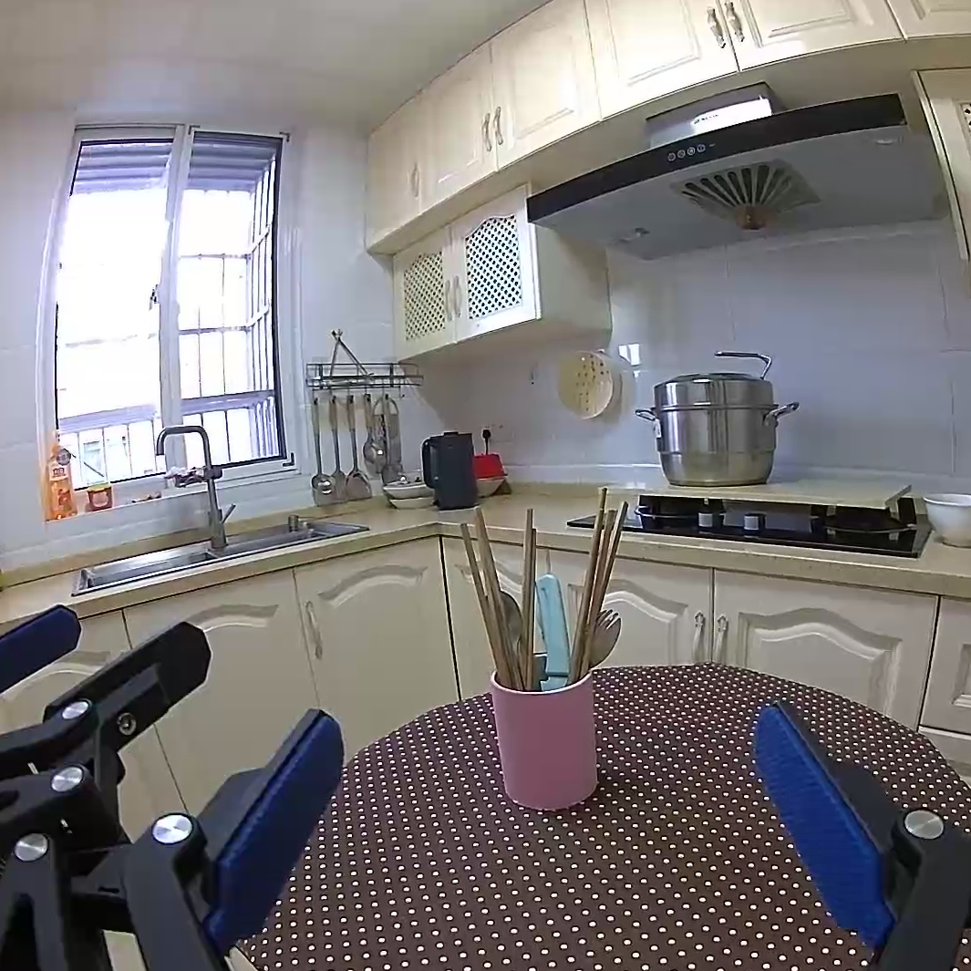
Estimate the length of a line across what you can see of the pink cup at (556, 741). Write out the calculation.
Real span: about 7.7 cm
Endpoints: (498, 745), (595, 740)
Apparent span = sqrt((595 - 498)^2 + (745 - 740)^2) = 97 px
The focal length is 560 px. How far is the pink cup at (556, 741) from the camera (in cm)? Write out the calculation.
Depth = focal length * real span / apparent span = 560 * 7.7 / 97 = 44.5 cm
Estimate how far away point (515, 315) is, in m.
1.527
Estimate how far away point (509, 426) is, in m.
2.080
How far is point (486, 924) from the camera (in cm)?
30.4
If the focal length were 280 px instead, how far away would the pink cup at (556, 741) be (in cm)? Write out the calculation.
Depth = focal length * real span / apparent span = 280 * 7.7 / 97 = 22.2 cm
